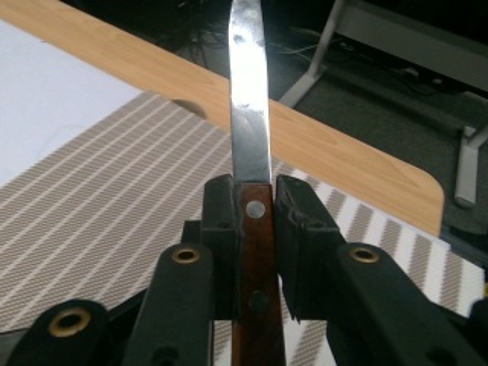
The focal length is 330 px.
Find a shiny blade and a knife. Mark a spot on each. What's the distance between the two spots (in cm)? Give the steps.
Shiny blade: at (249, 80), depth ≈ 11.1 cm
Knife: at (258, 336), depth ≈ 8.1 cm
Difference in the image plane ≈ 7.2 cm
Depth difference = 11.1 - 8.1 = 3.0 cm
Total distance = √(difference in the image plane² + depth difference²) = √(7.2² + 3.0²) = 7.8 cm
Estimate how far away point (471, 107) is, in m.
1.667
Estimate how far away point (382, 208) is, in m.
0.273
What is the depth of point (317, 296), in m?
0.077
